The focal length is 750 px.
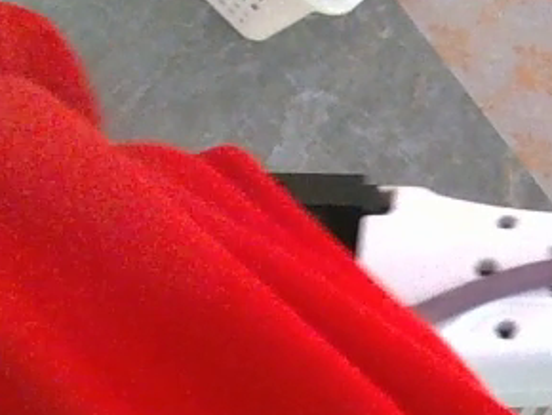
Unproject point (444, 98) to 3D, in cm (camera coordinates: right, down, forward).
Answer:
(15.8, -10.2, 69.2)

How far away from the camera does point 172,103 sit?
55.0cm

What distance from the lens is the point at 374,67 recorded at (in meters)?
0.665

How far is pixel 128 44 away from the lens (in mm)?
553

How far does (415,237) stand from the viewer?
216mm

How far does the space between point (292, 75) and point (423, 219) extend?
1.351 ft

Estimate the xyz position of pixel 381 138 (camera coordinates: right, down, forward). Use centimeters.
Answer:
(9.1, -5.8, 63.3)

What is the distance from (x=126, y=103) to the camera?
0.532 meters

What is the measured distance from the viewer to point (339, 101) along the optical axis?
627 millimetres

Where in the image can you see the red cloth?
[155,375]

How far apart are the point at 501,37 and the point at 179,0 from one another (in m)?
0.323

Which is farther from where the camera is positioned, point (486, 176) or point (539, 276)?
point (486, 176)

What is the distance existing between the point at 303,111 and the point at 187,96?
0.318 ft

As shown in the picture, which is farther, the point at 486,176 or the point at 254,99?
the point at 486,176

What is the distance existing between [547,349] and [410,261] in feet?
0.150

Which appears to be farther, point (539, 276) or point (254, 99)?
point (254, 99)

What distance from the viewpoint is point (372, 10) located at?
695 millimetres

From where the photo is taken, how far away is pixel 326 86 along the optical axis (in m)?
0.627
